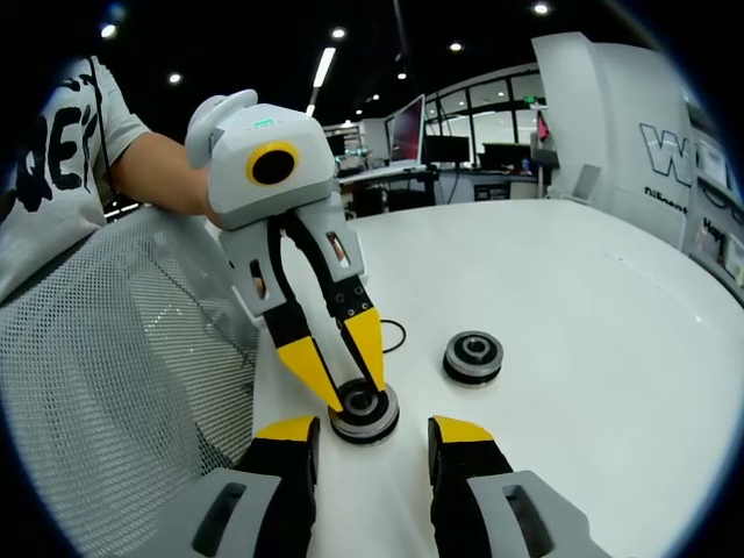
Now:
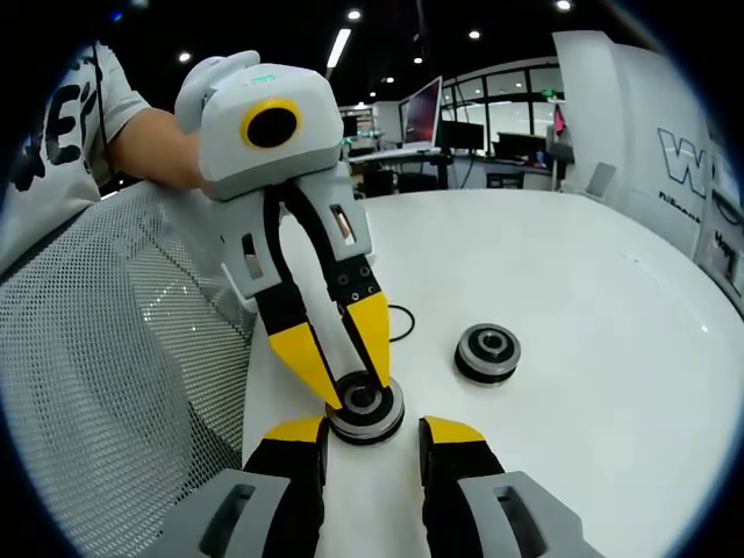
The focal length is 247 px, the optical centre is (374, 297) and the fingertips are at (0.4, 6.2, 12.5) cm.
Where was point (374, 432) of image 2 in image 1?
[372, 431]
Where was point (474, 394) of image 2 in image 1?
[463, 395]
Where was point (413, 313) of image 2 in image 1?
[403, 326]
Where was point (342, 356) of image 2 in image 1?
[342, 366]
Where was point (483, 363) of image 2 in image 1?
[468, 366]
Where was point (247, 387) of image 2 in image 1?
[253, 401]
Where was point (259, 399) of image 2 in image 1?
[267, 408]
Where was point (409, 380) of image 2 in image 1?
[402, 385]
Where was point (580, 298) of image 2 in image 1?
[564, 301]
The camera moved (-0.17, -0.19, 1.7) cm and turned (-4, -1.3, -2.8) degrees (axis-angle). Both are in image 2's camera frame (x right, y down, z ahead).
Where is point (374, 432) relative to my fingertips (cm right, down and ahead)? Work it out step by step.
In image 1: (372, 431)
Lens distortion: large, but it mostly cancels out here
Corrected for the turn = (372, 431) rotated by (4, 1.3, 2.8) degrees = (372, 409)
Shift in y = 409 - 432 = -23 px
Pixels from centre = 409 - 297 = 112 px
Depth = (focal length × move down - pixels from centre × move ahead) / shift = (247 × (-0.19) - 112 × 1.7) / (-23) = (-46.93 - 190.4) / (-23) = -237.33 / (-23) = 10.3 cm
Right of the camera ≈ 0.0 cm
Down from the camera ≈ 6.3 cm
Offset = (right, down, depth) - fingertips = (0.0, 6.3, 10.3) - (0.4, 6.2, 12.5) = (-0.4, 0.1, -2.2) cm
Is that point where the fingertips would close? yes
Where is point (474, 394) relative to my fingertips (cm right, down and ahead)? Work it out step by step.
In image 1: (463, 395)
Lens distortion: too large to triangulate
Depth by eye ≈ 13.4 cm
Right of the camera ≈ 6.1 cm
Down from the camera ≈ 6.0 cm
Offset = (right, down, depth) - fingertips = (6.1, 6.0, 13.4) - (0.4, 6.2, 12.5) = (5.7, -0.2, 0.9) cm
Is that point where the fingertips would close? no
